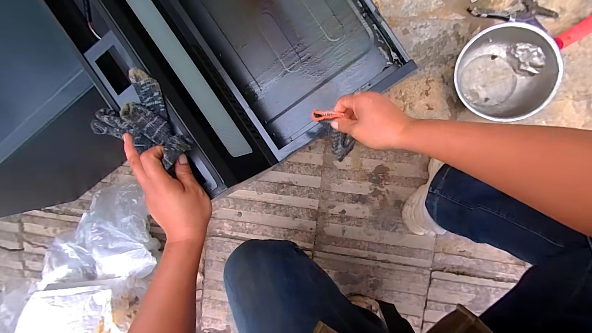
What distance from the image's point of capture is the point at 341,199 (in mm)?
646

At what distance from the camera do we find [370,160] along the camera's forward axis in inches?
24.99

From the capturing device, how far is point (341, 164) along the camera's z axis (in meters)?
0.643

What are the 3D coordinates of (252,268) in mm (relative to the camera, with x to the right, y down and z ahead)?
(-76, 178, 436)

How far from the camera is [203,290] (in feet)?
2.335

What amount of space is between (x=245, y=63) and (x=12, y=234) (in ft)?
2.873

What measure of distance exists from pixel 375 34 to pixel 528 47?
0.322 metres

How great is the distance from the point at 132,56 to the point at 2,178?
468mm

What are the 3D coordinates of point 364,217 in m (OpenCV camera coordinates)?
(0.176, 0.132, 0.646)

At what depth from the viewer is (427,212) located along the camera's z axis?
532 millimetres

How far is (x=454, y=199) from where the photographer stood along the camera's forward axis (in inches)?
18.51

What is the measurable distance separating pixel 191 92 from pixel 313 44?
0.362 metres

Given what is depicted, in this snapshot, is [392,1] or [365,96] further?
[392,1]

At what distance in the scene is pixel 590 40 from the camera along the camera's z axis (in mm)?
555

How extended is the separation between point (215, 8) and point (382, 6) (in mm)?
422

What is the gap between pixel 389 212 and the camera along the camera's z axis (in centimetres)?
63.2

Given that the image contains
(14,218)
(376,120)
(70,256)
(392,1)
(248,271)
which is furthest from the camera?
(14,218)

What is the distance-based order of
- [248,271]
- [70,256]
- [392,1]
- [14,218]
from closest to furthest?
[248,271] → [70,256] → [392,1] → [14,218]

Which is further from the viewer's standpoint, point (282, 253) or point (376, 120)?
point (282, 253)

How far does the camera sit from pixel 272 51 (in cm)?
63.9

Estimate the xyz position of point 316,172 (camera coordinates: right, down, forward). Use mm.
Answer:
(53, 16, 649)

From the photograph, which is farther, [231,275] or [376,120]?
[231,275]

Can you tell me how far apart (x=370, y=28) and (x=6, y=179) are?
0.878 m
